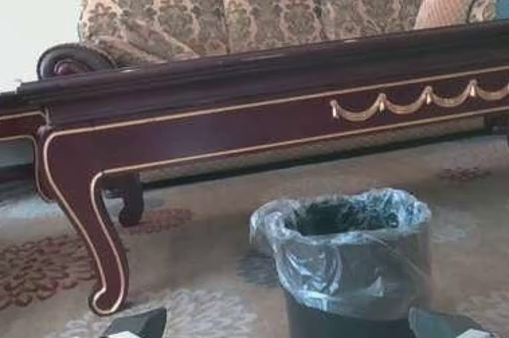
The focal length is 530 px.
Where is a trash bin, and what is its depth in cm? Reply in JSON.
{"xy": [345, 259], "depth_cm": 66.8}
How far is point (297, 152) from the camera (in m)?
2.39
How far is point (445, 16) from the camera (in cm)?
261.6
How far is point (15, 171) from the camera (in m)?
3.08
